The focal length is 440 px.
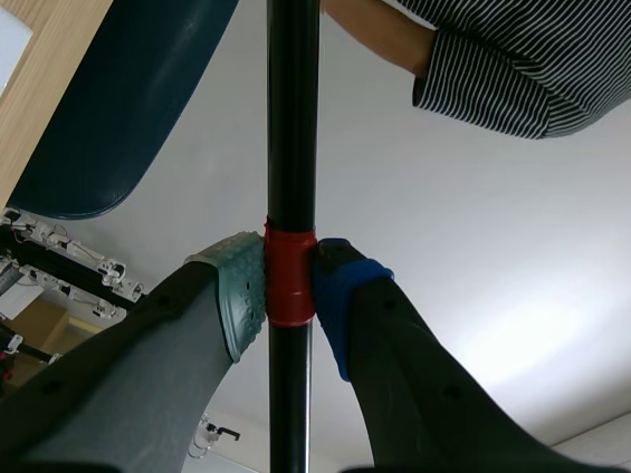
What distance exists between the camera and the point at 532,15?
57.5 cm

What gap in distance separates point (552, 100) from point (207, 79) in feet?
2.859

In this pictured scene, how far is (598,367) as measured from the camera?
143.3cm

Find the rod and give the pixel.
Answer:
[292,106]

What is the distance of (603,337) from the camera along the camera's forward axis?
1.354m

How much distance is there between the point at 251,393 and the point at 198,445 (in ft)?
1.180

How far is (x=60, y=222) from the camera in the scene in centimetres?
164.9

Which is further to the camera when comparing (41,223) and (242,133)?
(41,223)

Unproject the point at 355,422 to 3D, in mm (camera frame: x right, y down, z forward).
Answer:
(183, 846, 1973)

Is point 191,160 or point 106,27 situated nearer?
point 106,27

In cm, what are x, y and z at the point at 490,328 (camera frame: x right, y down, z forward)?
(59.1, 31.0, 144.7)

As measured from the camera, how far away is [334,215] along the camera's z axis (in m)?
1.331

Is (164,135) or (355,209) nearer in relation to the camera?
(164,135)

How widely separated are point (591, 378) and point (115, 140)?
164.4 cm

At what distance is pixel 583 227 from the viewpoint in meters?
1.148

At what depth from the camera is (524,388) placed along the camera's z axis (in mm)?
1580

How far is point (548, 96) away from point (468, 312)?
3.069 feet

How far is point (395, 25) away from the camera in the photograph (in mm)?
648
